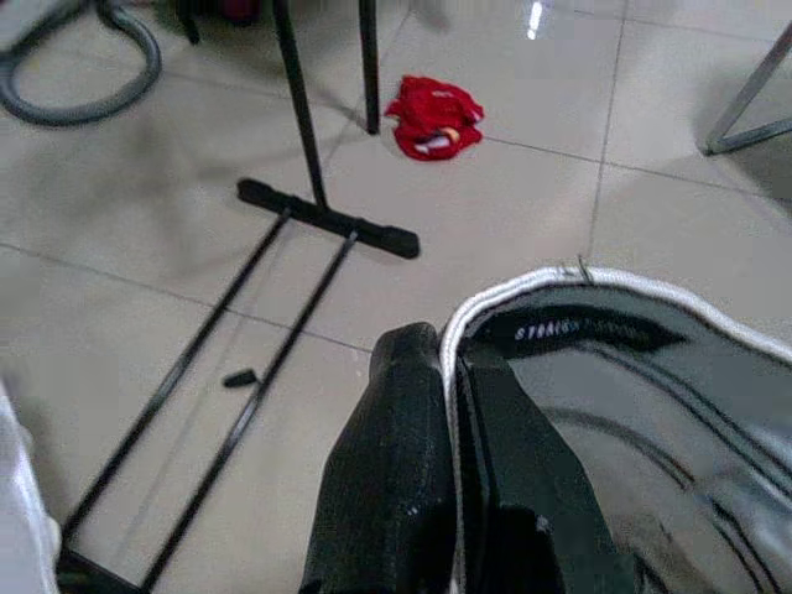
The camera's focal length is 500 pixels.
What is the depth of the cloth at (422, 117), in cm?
113.3
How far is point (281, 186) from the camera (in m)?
1.05
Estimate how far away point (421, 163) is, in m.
1.07
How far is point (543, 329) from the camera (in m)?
0.10
